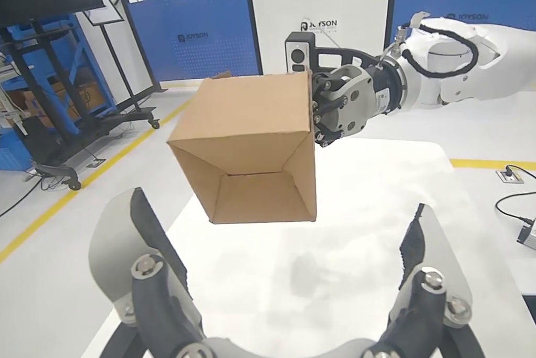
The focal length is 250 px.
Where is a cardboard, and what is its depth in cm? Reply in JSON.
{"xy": [241, 143], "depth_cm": 14.4}
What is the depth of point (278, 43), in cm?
277.8
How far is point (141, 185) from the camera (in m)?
1.697
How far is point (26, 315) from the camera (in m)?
1.011
